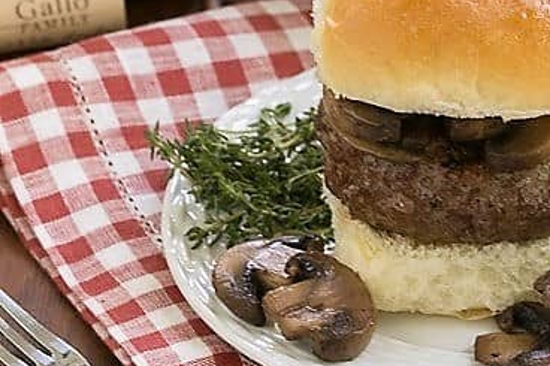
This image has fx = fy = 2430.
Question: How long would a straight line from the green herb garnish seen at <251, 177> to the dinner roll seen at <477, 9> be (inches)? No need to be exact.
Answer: 4 in

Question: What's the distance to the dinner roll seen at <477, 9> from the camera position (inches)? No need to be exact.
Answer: 24 in

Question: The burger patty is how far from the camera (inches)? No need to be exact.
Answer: 25 in

